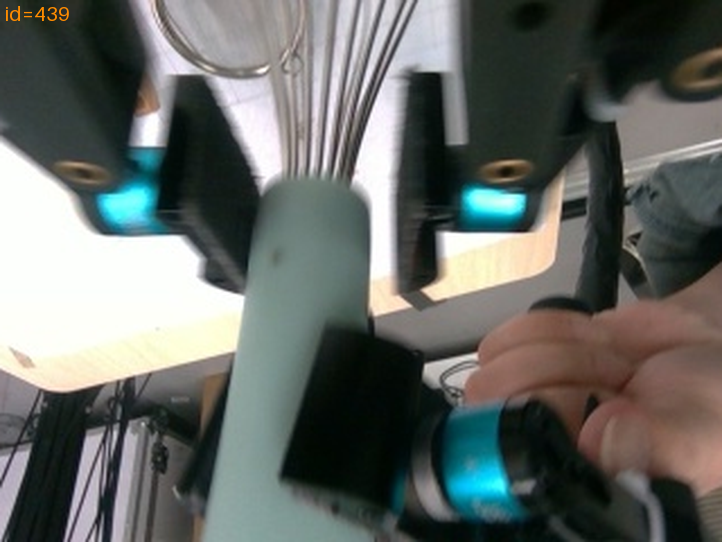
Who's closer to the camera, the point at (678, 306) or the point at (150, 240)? The point at (678, 306).
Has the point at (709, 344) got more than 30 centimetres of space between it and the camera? No.
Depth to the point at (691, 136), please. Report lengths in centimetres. 125.5 centimetres.
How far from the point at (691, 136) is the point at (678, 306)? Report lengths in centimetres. 136.8 centimetres.
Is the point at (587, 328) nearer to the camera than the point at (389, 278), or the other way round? The point at (587, 328).
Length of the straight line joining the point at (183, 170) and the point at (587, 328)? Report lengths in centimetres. 13.5 centimetres.
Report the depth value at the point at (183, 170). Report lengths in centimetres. 7.3 centimetres.
